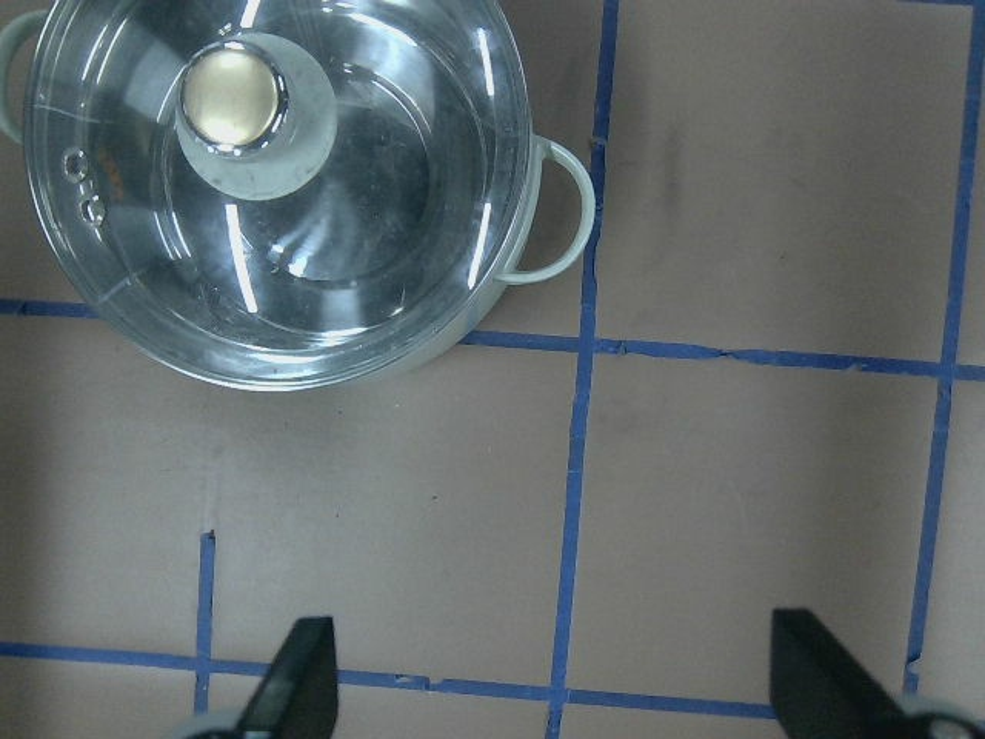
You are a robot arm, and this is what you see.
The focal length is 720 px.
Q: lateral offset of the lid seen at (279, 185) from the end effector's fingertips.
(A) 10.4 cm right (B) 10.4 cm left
(B)
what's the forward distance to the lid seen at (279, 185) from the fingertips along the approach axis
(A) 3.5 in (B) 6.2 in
(B)
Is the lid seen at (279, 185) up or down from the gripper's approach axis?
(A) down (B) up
(B)
